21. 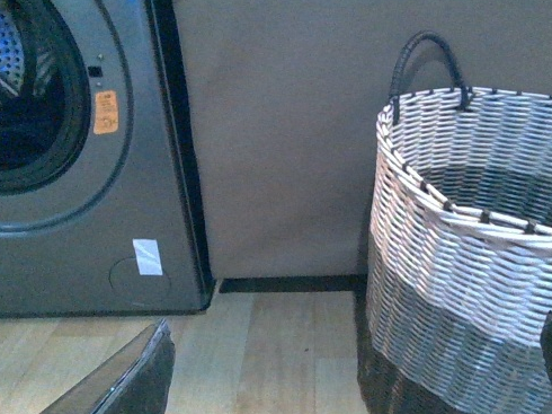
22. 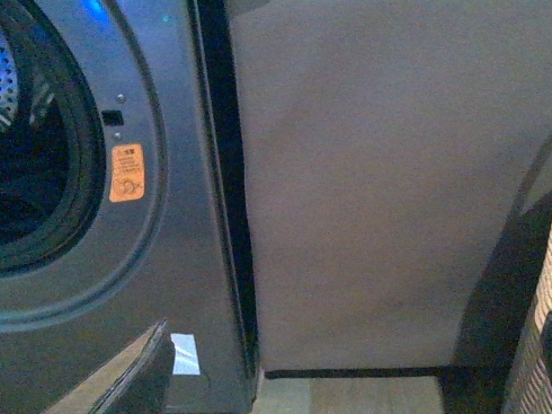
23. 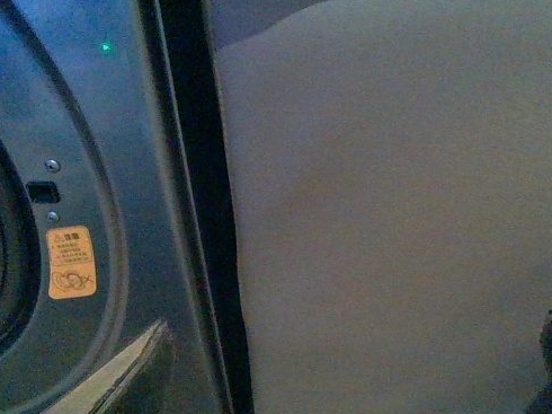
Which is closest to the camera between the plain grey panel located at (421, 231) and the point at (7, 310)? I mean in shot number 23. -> Closer: the plain grey panel located at (421, 231)
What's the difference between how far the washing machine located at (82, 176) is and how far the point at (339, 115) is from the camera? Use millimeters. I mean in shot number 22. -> Approximately 76 mm.
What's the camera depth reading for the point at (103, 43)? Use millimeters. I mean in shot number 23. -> About 225 mm from the camera.
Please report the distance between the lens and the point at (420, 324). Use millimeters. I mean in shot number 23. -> 325 mm or so.
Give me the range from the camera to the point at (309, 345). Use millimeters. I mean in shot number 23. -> It's 349 mm away.
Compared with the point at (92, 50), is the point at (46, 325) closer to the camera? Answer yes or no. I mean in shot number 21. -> No.
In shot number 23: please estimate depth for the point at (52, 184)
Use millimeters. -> It's about 272 mm away.
